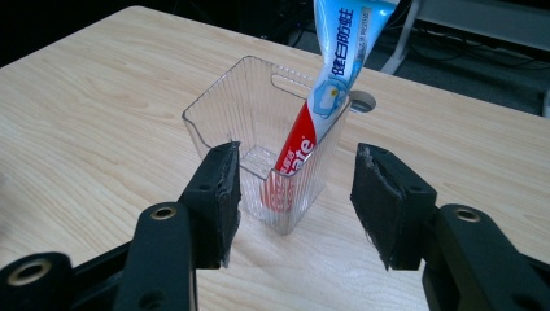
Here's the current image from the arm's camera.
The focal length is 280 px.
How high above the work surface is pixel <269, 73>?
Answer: 4.2 inches
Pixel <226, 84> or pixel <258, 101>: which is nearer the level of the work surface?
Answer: Pixel <258, 101>
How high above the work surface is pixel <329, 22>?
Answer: 6.9 inches
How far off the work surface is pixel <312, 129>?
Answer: 4.5 inches
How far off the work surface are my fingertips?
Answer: 6.6 inches
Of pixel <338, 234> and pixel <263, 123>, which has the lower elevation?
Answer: Pixel <338, 234>
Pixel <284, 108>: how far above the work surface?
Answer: 2.9 inches
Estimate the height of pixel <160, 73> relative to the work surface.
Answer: 0.0 inches
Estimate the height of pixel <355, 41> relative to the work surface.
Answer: 6.5 inches
